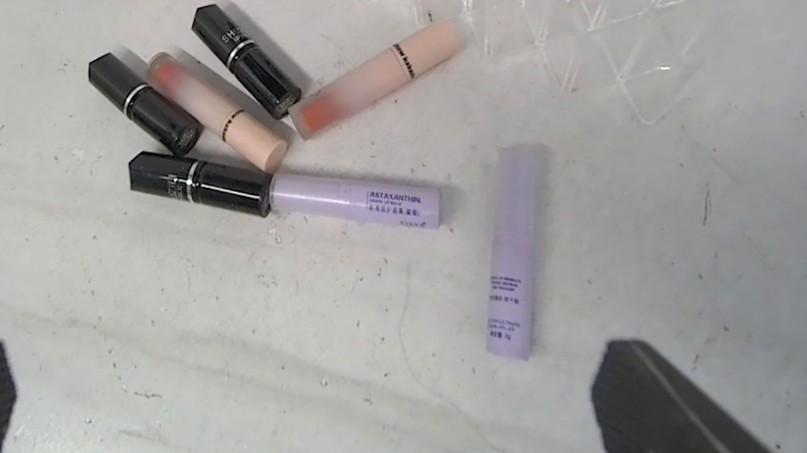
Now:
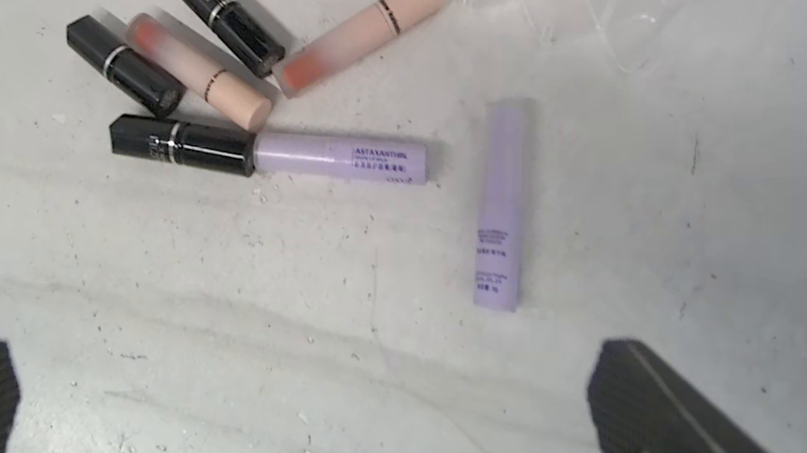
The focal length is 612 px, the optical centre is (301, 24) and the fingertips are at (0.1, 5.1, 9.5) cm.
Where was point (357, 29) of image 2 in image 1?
[372, 73]
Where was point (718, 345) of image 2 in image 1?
[731, 398]
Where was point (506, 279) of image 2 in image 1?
[519, 327]
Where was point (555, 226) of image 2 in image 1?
[568, 274]
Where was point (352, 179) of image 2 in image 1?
[366, 221]
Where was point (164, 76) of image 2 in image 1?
[183, 115]
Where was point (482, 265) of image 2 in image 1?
[495, 312]
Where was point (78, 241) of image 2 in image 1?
[95, 277]
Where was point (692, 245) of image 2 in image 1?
[705, 297]
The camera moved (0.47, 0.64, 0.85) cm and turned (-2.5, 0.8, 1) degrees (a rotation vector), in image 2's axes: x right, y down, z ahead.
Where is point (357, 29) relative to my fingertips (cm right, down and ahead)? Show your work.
Same point in image 1: (372, 73)
Lens distortion: small, but non-square pixels can throw off triangulation
Estimated depth ≈ 30.5 cm
Right of the camera = (x − centre x) × depth ÷ focal length = (357 − 301) × 30.5 ÷ 612 = 2.8 cm
Down from the camera = (y − centre y) × depth ÷ focal length = (29 − 24) × 30.5 ÷ 612 = 0.2 cm
Offset = (right, down, depth) − fingertips = (2.8, 0.2, 30.5) − (0.1, 5.1, 9.5) = (2.7, -4.9, 21.0) cm
Between the fingers? no
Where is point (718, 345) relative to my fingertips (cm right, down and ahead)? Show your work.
Same point in image 1: (731, 398)
Lens distortion: small
With the camera's turn undone = (731, 398) rotated by (2.5, -0.8, -1) degrees = (714, 352)
Disparity in y = 352 − 345 = 7 px, too small to triangulate
Estimated depth ≈ 23.3 cm
Right of the camera ≈ 16.0 cm
Down from the camera ≈ 11.4 cm
Offset = (right, down, depth) − fingertips = (16.0, 11.4, 23.3) − (0.1, 5.1, 9.5) = (15.9, 6.3, 13.8) cm
Between the fingers? no
